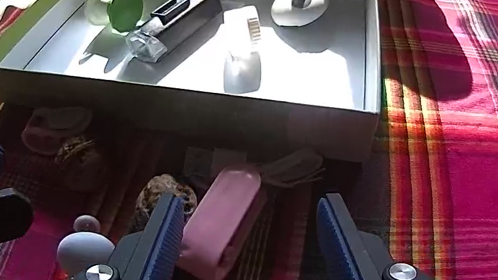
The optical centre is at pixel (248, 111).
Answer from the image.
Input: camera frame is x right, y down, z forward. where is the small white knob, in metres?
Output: (-0.064, 0.053, 0.124)
